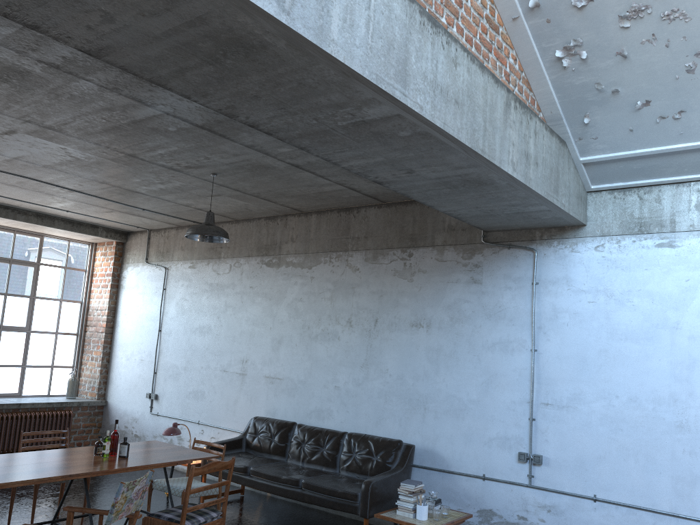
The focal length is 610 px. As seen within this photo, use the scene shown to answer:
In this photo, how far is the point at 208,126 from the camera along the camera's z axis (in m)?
5.38

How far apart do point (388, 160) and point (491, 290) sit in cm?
274

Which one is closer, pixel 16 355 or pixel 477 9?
pixel 477 9

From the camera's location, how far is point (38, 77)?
4577mm

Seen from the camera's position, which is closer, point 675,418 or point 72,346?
point 675,418

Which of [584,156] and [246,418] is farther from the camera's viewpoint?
[246,418]

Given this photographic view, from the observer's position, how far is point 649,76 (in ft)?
16.0

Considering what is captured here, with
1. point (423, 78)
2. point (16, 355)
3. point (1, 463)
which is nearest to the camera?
point (423, 78)

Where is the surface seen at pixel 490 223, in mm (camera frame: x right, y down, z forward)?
(1479, -407, 6384)

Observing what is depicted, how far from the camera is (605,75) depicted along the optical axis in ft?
16.4

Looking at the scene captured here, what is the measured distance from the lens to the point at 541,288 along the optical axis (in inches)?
250

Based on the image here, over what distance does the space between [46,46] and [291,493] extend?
4.99 m

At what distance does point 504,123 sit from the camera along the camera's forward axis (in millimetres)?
4571

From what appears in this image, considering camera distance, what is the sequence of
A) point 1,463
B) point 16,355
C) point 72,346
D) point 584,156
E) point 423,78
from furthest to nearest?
point 72,346
point 16,355
point 584,156
point 1,463
point 423,78

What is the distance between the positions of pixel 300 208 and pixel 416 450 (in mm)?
3541

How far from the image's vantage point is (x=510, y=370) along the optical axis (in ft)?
21.0

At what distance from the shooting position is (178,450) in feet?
20.1

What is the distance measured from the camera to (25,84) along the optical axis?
4724mm

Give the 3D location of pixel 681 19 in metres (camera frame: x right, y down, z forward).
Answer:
(2.41, -1.77, 4.41)

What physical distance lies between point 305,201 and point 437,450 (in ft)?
11.5

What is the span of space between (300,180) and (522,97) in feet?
9.04

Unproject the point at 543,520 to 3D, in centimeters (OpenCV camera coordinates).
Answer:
(191, 254, 598)

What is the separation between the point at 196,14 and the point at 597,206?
15.5 ft
